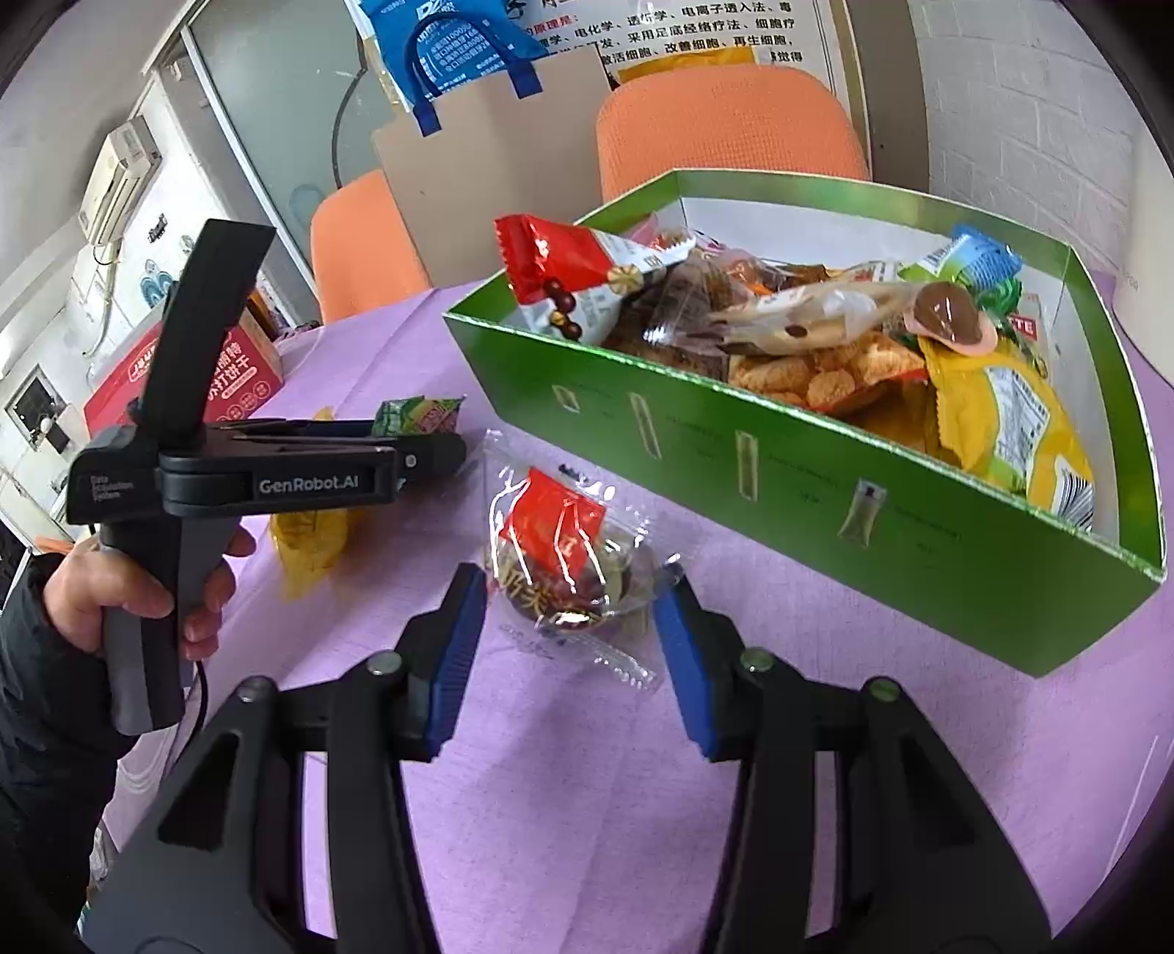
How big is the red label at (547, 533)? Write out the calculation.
Physical size ~ 2.0 cm
Edge pixels: (533, 559), (572, 490)
Size in the image = sqrt((572 - 533)**2 + (559 - 490)**2) = 79 px
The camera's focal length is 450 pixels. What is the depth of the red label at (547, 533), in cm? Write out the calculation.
Distance from the camera = focal length * physical size / size in the image = 450 * 2.0 / 79 = 11.4 cm
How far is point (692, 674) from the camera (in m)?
0.078
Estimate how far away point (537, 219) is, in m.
0.133
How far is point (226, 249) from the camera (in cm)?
10.5
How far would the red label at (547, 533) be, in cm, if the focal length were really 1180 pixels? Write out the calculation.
Distance from the camera = focal length * physical size / size in the image = 1180 * 2.0 / 79 = 29.9 cm
